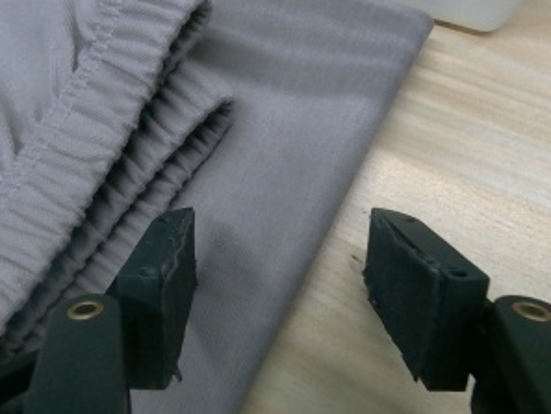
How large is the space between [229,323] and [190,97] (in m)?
0.062

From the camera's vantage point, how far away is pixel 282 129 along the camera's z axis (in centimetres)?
12.4

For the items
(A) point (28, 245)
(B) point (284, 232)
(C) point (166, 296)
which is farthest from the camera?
(B) point (284, 232)

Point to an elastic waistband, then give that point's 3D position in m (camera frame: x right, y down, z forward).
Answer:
(30, 188), at (-0.061, -0.005, 0.096)

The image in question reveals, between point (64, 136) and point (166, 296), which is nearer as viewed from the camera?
point (166, 296)

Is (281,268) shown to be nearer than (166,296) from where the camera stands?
No

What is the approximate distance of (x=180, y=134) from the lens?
11.0 centimetres

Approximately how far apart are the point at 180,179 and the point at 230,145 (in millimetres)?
19

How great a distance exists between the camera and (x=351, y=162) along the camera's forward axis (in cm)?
11.9

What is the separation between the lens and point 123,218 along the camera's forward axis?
0.103 m

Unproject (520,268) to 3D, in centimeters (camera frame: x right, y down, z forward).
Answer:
(6.4, 1.6, 11.0)

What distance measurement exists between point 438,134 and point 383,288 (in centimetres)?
6.2

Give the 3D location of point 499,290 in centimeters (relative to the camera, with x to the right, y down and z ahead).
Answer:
(5.8, 2.2, 10.8)

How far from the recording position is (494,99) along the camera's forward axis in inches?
5.12

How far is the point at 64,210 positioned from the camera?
3.68 inches

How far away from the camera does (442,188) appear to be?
0.120 metres

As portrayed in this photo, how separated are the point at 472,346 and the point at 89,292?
78mm

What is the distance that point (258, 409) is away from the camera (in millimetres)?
100
